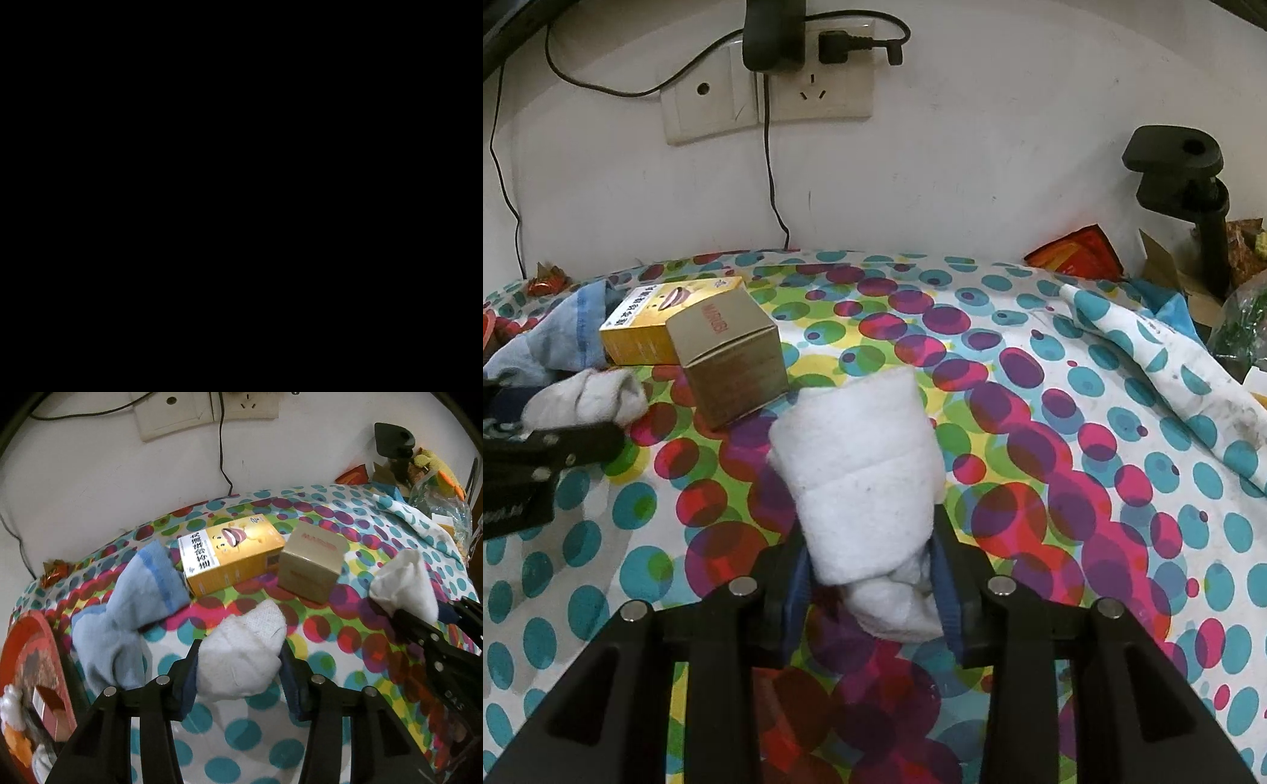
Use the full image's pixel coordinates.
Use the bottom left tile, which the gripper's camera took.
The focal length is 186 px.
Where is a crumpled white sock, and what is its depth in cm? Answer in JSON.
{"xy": [251, 629], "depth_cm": 9.7}
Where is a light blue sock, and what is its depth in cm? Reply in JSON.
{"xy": [138, 597], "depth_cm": 11.9}
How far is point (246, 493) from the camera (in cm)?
23.9
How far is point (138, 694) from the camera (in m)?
0.064
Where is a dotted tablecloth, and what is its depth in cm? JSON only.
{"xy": [241, 733], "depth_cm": 9.9}
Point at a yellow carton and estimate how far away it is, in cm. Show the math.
Position in the image: (231, 552)
Edge pixels: (182, 569), (284, 538)
Apparent size = √((284 - 182)² + (569 - 538)²) = 107 px
Real size ≈ 8.4 cm
Depth = focal length · real size / apparent size = 186 · 8.4 / 107 = 14.6 cm
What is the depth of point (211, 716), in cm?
10.7
